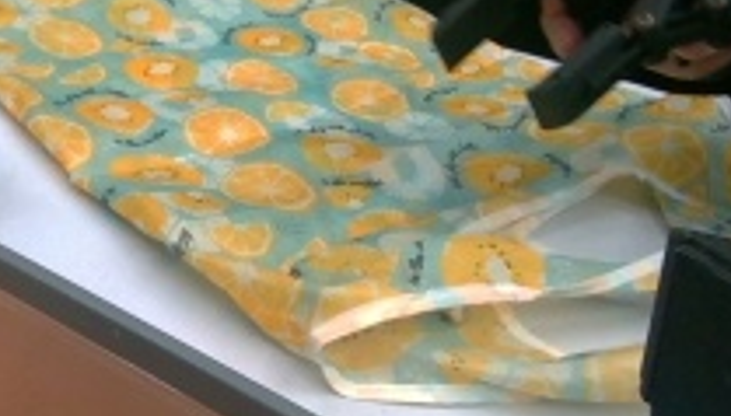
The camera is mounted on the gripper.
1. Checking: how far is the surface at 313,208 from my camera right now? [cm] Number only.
37.5
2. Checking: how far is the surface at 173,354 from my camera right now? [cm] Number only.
17.0
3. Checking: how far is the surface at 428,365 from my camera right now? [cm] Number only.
30.7
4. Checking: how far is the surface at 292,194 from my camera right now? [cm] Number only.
38.1
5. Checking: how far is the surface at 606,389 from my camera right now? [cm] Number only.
31.1
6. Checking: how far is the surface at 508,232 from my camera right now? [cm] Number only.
39.4
